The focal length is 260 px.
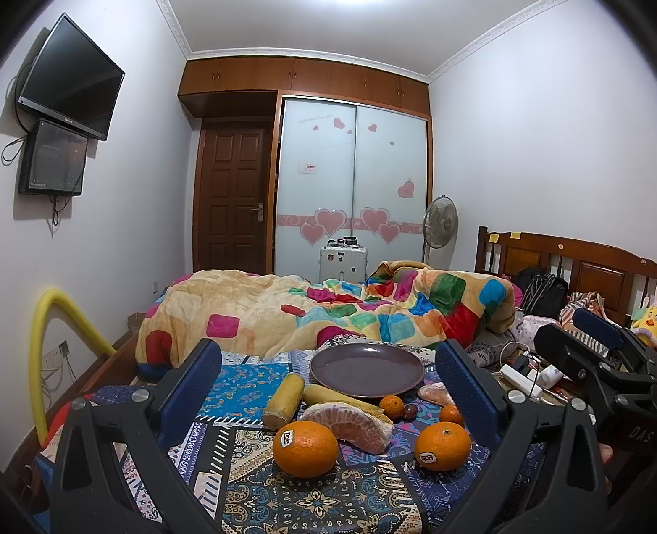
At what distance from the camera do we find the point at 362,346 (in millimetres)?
504

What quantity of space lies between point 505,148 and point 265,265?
7.000 ft

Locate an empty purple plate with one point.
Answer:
(365, 369)

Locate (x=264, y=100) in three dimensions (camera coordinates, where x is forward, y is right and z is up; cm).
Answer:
(208.9, -62.1, 162.1)

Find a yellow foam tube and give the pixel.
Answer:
(37,346)

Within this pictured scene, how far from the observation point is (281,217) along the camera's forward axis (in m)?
2.19

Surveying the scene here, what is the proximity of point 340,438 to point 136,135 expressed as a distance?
2.04 m

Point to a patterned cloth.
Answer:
[320,501]

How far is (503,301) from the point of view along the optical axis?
0.72 metres

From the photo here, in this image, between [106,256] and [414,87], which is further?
[414,87]

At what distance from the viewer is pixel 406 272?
112.5 centimetres

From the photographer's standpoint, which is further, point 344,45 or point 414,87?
point 414,87

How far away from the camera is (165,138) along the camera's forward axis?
5.733 ft

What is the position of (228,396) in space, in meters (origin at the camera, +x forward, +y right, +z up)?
(0.334, -0.151, -0.196)

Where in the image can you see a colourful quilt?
(328,307)

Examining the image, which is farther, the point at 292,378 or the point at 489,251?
the point at 489,251

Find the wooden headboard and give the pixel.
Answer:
(568,265)

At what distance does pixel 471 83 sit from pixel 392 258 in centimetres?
180.1

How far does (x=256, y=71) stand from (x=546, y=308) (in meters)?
2.79

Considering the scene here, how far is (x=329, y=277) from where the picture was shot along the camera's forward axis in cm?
195.9

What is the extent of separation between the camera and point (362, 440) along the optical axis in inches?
9.55

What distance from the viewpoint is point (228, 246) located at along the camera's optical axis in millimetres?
2659
